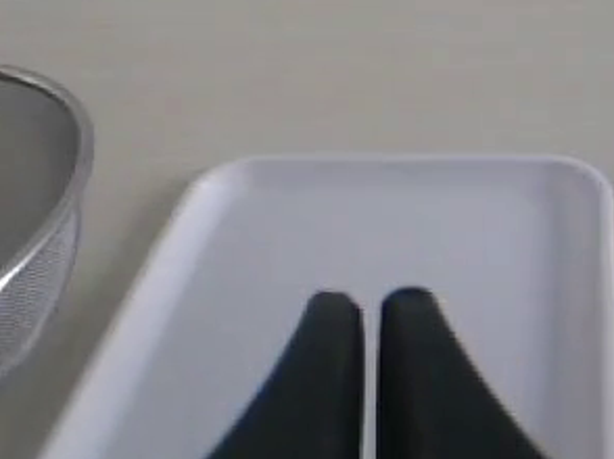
(1) Judging from the image, how far is point (318, 107) from the white tray seen at (404, 218) (mm)?
Solution: Around 118 millimeters
(2) dist point (347, 399) to point (115, 51) (mm)?
Solution: Around 610 millimeters
(3) Order point (115, 51) and the white tray seen at (404, 218) by distance to the camera: which is closest?
Solution: The white tray seen at (404, 218)
(4) Please verify whether the lens is less than 270 millimeters from point (82, 361). (Y/N)
Solution: N
(5) What is the direct line distance between point (82, 361) and point (310, 63) (mm)?
Solution: Around 251 millimeters
